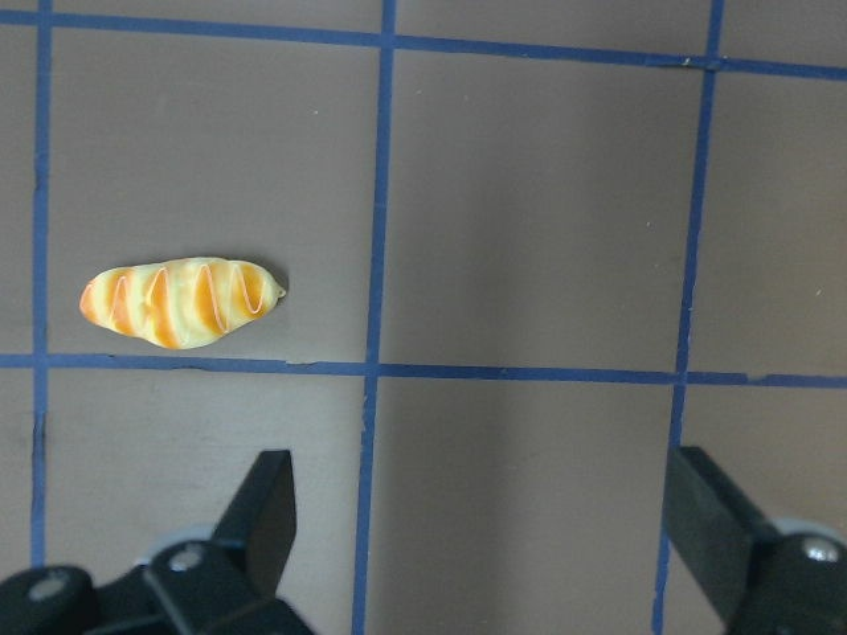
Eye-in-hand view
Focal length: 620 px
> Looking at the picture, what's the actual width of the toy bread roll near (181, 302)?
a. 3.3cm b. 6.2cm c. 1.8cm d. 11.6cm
b
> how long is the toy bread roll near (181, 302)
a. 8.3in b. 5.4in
b
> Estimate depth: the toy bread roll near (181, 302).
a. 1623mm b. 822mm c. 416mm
c
